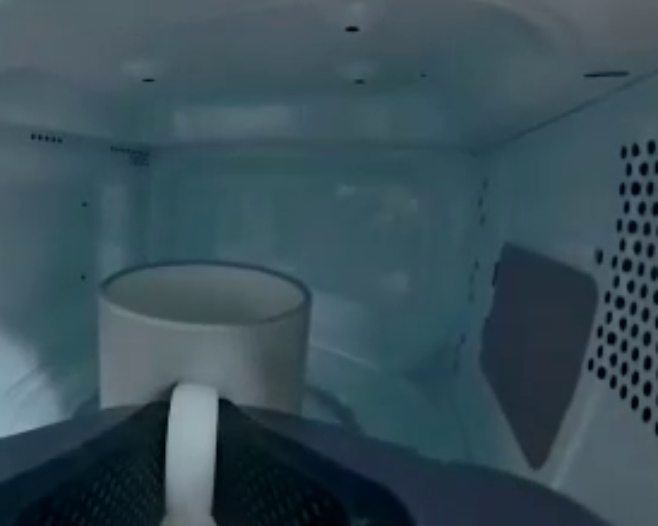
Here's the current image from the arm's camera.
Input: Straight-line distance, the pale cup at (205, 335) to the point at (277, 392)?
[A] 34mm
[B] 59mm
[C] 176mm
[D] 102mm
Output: A
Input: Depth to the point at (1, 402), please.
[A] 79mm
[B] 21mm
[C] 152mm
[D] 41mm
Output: C
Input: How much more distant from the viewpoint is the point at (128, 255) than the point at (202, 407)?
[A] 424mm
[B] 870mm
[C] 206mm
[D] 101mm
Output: C
